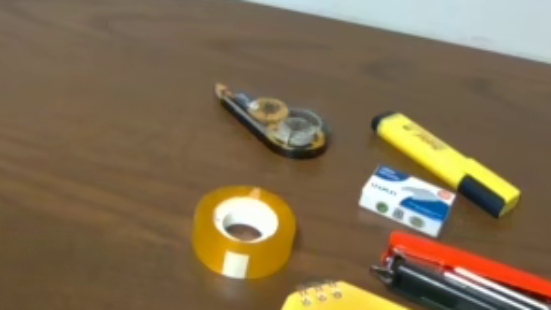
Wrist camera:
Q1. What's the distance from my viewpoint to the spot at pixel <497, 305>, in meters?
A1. 0.301m.

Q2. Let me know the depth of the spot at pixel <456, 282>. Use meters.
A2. Close to 0.309m.

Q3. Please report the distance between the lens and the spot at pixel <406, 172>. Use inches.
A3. Its depth is about 16.2in.

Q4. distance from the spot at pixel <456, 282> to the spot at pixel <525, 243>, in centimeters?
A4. Roughly 8.5cm in a straight line.

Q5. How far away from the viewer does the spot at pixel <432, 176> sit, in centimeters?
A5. That's 41.2cm.

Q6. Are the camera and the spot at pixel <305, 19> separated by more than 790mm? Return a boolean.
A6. false

